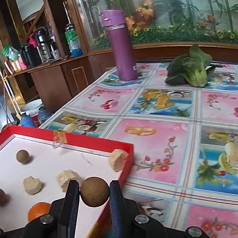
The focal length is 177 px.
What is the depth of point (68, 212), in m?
0.085
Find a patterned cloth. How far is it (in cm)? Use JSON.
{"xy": [225, 123], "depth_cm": 23.8}
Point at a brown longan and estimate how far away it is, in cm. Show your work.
Position in the image: (95, 191)
Opposite edges: (94, 176), (94, 207)
Apparent size = 207 − 176 = 31 px
Real size ≈ 2.1 cm
Distance = focal length × real size ÷ apparent size = 177 × 2.1 ÷ 31 = 12.0 cm
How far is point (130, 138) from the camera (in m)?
0.279
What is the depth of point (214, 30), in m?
0.849
